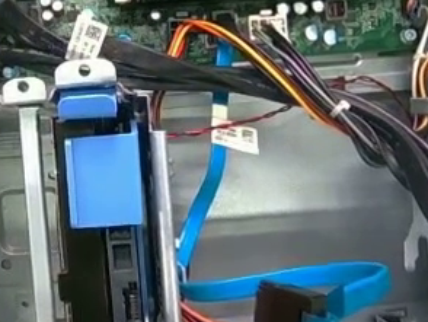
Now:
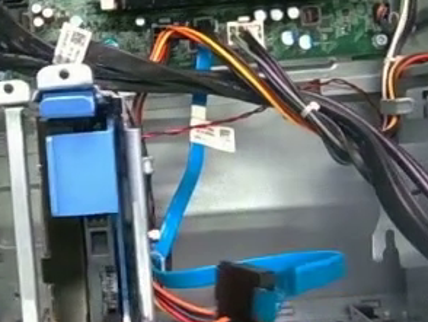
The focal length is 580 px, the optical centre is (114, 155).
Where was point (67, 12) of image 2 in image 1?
[77, 5]
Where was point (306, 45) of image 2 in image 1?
[331, 41]
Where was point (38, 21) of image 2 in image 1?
[47, 14]
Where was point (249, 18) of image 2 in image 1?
[271, 11]
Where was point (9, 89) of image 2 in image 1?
[23, 87]
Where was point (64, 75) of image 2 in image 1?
[84, 71]
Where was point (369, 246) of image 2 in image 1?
[401, 255]
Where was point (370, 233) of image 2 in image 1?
[402, 240]
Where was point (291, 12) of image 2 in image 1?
[316, 5]
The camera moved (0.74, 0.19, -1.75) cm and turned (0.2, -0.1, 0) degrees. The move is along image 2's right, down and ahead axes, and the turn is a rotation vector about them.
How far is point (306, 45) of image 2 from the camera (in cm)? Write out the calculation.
Same point in image 1: (331, 41)
Lens distortion: small
Without the rotation = (331, 41) rotated by (-0.2, 0.1, 0) degrees = (332, 43)
Disparity in x = 332 − 306 = 26 px
Pixels from centre = 332 − 114 = 218 px
Depth = (focal length × move right − pixels from centre × move ahead) ÷ disparity = (580 × 0.74 − 218 × (-1.75)) ÷ 26 = (429.2 − (-381.5)) ÷ 26 = 810.7 ÷ 26 = 31.2 cm
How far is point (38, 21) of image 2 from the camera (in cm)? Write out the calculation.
Same point in image 1: (47, 14)
Lens distortion: small
Without the rotation = (47, 14) rotated by (-0.2, 0.1, 0) degrees = (48, 16)
Disparity in x = 48 − 38 = 10 px
Pixels from centre = 48 − 114 = -66 px
Depth = (focal length × move right − pixels from centre × move ahead) ÷ disparity = (580 × 0.74 − (-66) × (-1.75)) ÷ 10 = (429.2 − 115.5) ÷ 10 = 313.7 ÷ 10 = 31.4 cm
